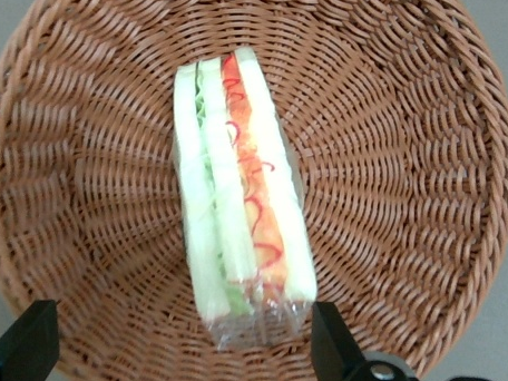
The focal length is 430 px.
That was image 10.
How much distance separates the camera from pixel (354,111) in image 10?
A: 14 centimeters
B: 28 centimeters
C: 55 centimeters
B
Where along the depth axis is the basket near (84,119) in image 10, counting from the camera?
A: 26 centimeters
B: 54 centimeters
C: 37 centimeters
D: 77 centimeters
A
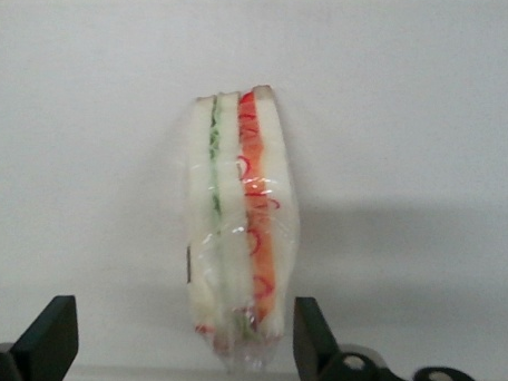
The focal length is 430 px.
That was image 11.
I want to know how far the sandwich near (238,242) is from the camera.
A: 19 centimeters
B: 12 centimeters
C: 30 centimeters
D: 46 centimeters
A
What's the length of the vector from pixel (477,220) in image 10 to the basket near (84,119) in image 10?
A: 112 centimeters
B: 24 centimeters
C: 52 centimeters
B
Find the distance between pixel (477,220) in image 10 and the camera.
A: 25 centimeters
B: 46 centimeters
A
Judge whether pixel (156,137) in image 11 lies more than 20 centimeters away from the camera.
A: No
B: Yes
B
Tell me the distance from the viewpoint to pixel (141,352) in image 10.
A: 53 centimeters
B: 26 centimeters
B
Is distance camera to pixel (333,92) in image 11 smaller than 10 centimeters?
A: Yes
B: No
B
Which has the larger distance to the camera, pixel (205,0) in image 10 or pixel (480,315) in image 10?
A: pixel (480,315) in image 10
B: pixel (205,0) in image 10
A
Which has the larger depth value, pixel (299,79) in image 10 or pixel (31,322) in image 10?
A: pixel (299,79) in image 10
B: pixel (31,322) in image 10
A
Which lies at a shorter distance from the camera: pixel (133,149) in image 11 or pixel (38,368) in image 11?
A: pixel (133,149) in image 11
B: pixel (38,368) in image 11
B
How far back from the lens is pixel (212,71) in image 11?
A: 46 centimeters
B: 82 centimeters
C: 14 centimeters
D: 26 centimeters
D
